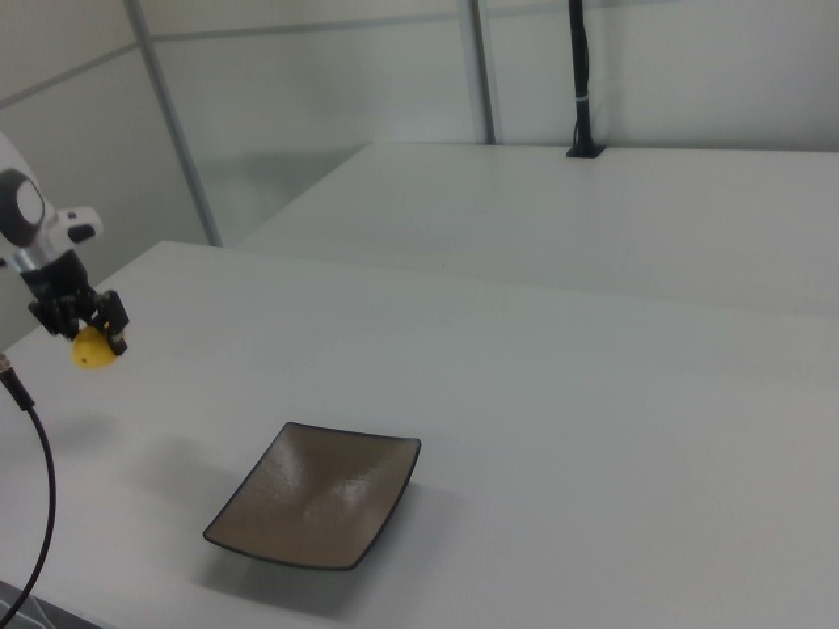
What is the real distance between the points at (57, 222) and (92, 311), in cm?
13.7
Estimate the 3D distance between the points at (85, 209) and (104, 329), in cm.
17.0
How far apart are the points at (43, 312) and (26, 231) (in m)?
0.233
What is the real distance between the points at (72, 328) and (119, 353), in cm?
8.1
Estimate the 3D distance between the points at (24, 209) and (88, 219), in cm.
12.6
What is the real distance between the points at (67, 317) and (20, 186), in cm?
24.8
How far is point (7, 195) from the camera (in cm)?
91.4
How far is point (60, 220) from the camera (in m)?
1.047
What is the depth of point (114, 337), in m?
1.136
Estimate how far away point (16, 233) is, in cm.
92.3
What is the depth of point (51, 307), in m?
1.121
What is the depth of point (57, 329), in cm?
115.5
